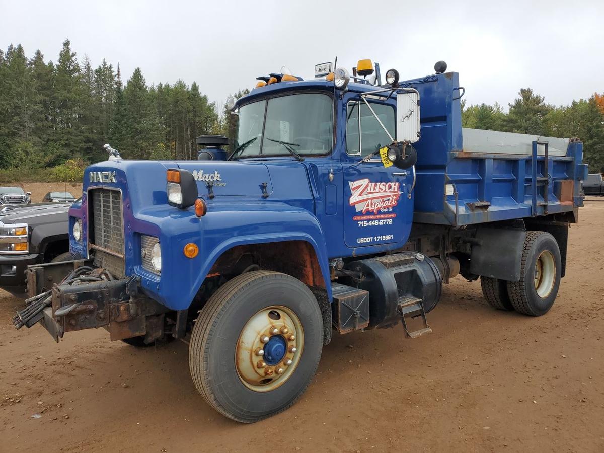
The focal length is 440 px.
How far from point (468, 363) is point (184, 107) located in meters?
52.1

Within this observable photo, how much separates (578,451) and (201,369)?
2.61 meters

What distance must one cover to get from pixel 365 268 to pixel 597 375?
2.37 meters

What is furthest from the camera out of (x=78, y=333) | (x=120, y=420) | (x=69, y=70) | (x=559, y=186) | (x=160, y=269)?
(x=69, y=70)

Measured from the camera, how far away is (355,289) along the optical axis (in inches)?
165

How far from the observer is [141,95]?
47.9m

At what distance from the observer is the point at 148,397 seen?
378 centimetres

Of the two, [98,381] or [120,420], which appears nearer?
[120,420]

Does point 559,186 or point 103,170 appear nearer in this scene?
point 103,170

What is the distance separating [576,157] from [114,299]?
6807mm

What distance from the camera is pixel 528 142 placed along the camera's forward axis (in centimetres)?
612

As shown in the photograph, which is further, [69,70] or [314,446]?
[69,70]

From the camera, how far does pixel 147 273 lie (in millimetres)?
3051

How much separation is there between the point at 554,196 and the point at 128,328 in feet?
20.1

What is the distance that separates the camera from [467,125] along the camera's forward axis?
58.0 meters

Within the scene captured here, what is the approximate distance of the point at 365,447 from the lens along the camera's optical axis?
3.04 m

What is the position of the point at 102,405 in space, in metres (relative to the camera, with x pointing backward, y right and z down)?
(-3.65, -1.64, 1.48)

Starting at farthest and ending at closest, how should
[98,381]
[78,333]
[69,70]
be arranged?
[69,70], [78,333], [98,381]

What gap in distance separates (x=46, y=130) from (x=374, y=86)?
47.8 meters

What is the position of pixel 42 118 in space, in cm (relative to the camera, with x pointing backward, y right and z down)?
(-4334, -2542, -1056)

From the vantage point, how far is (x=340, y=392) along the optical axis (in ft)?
12.6

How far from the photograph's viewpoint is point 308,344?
358 centimetres

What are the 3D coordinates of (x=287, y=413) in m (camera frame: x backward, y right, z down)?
(-3.47, -0.12, 1.46)
